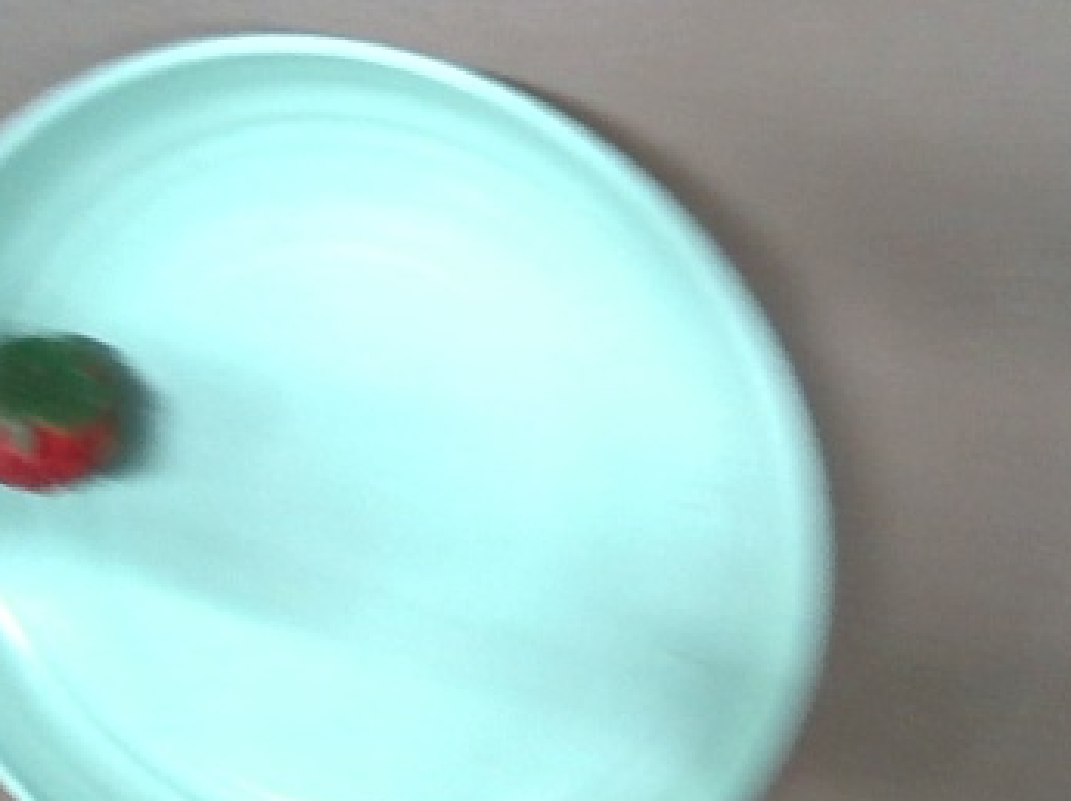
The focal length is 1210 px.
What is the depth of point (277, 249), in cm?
24.7
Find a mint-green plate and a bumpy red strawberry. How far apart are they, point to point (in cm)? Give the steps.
Mint-green plate: pixel (457, 544), depth ≈ 26.1 cm
Bumpy red strawberry: pixel (45, 402), depth ≈ 25.2 cm
Difference across the image ≈ 9.2 cm
Depth difference = 26.1 − 25.2 = 0.9 cm
Straight-line distance = √(difference across the image² + depth difference²) = √(9.2² + 0.9²) = 9.2 cm
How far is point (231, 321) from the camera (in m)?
0.26
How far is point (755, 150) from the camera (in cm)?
22.9
